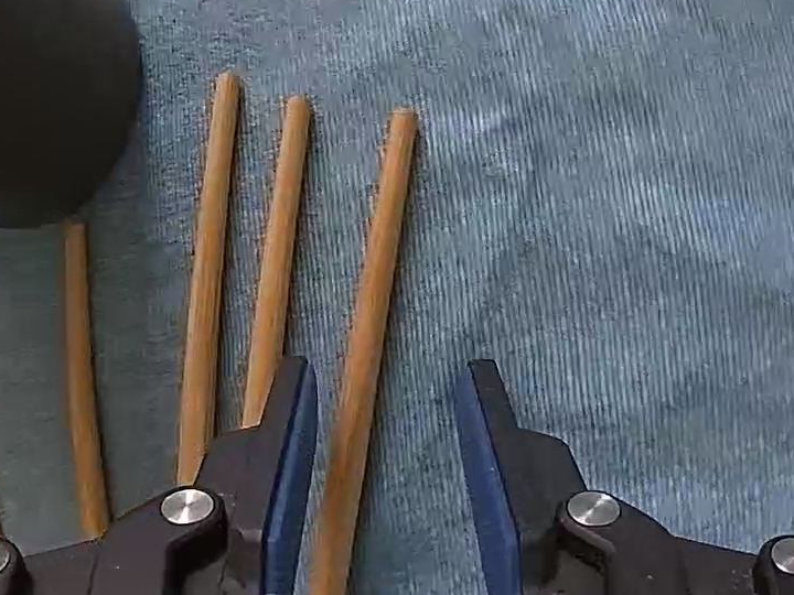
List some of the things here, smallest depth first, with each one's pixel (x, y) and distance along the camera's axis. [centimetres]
- wooden chopstick: [199, 385]; 14.0 cm
- wooden chopstick: [81, 391]; 14.9 cm

